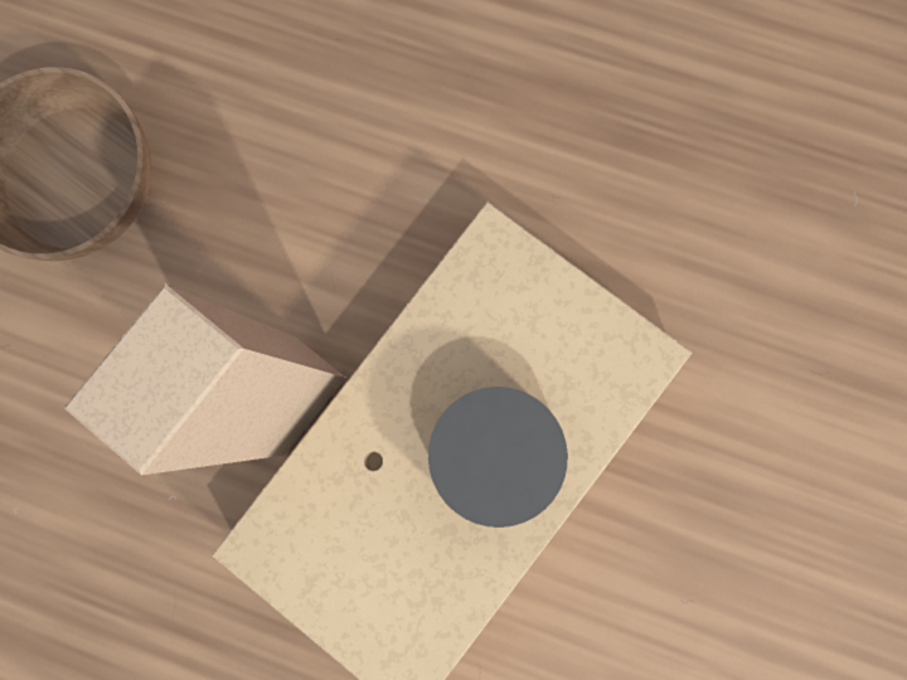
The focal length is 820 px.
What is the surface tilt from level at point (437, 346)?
0°
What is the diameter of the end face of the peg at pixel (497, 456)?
4.2 cm
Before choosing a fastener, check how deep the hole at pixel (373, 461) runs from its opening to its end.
0.8 cm
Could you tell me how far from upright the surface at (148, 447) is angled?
89°
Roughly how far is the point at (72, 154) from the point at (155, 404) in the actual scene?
17.6 cm
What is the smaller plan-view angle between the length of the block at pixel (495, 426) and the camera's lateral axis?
52°
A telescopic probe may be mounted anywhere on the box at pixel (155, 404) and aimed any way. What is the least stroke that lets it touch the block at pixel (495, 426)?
0.6 cm
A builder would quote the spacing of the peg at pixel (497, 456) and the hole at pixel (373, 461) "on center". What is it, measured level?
4.1 cm
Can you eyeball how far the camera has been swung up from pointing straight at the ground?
7°
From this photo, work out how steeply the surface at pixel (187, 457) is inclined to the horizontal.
90°
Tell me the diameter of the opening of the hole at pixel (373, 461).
0.7 cm
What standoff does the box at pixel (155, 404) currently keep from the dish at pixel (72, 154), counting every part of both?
7.1 cm
